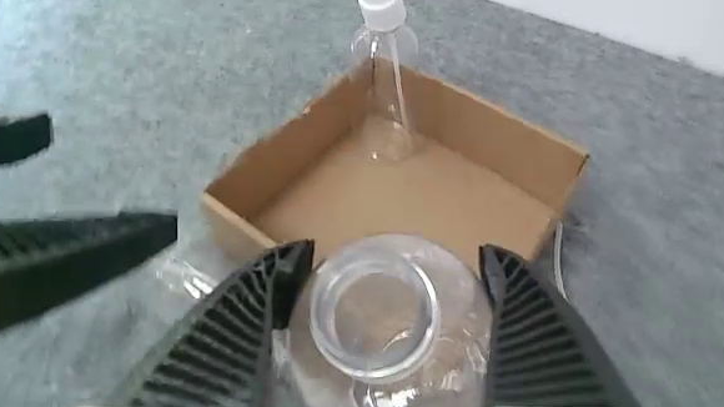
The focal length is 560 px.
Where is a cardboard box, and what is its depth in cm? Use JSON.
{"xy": [489, 176], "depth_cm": 37.2}
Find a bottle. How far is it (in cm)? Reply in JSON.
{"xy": [385, 48], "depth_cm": 31.3}
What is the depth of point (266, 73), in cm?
43.8
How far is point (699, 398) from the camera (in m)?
0.286
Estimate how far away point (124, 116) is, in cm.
40.3
